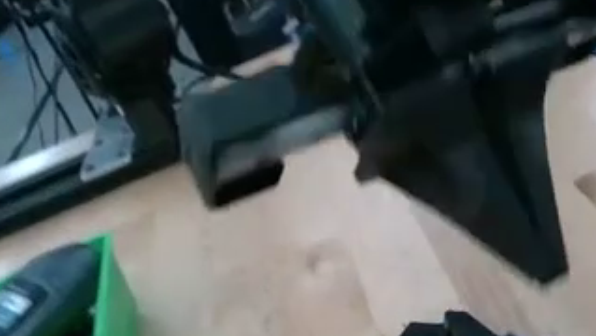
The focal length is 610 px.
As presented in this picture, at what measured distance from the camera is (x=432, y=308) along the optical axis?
0.31 meters

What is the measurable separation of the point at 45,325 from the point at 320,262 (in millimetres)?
156

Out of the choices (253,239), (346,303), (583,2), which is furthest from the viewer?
(253,239)

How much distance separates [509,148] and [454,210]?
2.8 centimetres

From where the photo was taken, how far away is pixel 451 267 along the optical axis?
0.33 m

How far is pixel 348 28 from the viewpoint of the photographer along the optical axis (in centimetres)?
20.0

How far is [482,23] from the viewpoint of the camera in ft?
0.65

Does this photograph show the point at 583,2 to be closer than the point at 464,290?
Yes

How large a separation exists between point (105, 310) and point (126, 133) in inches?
12.24

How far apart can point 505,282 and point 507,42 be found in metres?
0.15

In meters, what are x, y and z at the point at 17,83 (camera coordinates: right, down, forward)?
(-1.847, -0.550, 4.416)

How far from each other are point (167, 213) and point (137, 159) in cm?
8.5

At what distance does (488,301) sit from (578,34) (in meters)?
0.14

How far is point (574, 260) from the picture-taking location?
295 mm

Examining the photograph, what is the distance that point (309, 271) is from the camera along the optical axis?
1.230ft

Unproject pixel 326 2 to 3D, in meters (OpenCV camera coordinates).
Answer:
(0.010, -0.055, 0.209)

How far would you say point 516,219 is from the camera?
0.19 metres

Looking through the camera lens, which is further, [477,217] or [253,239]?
[253,239]

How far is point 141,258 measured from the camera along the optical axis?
1.531ft

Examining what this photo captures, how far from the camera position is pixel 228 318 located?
1.215 ft

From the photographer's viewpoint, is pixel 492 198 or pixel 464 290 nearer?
pixel 492 198

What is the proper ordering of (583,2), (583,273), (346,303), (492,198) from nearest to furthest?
(492,198) < (583,2) < (583,273) < (346,303)

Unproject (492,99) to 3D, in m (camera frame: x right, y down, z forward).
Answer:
(0.065, -0.023, 0.198)
